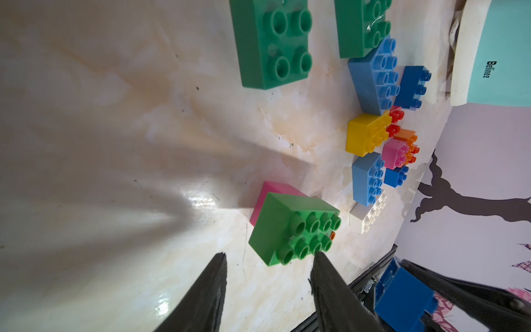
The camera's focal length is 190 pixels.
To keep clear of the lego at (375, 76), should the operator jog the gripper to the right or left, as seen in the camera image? Left
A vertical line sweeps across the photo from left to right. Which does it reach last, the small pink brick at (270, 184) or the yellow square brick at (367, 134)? The yellow square brick
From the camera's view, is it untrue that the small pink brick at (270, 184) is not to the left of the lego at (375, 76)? Yes
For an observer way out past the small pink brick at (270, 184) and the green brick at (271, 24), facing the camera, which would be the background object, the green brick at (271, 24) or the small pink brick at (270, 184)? The green brick
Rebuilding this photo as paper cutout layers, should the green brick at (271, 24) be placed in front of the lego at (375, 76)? Yes
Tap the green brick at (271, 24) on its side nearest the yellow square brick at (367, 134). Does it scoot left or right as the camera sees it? Left
